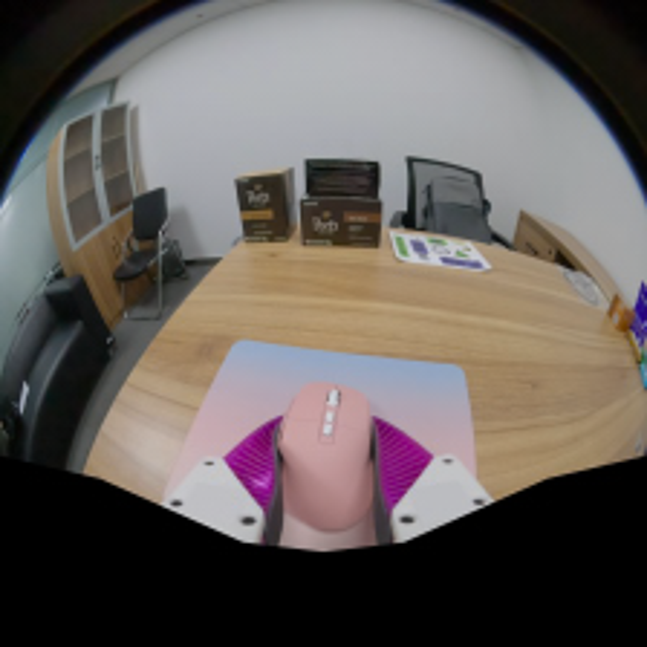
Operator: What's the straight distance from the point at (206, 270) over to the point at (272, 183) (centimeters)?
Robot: Close to 187.7 cm.
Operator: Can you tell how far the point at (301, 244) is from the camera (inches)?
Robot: 18.7 in, roughly.
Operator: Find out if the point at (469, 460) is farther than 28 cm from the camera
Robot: nope
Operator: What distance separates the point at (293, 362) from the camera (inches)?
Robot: 10.4 in, roughly.
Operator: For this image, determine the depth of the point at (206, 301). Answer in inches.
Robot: The depth is 14.1 in.
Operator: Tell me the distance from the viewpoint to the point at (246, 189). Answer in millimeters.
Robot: Maybe 427 mm.
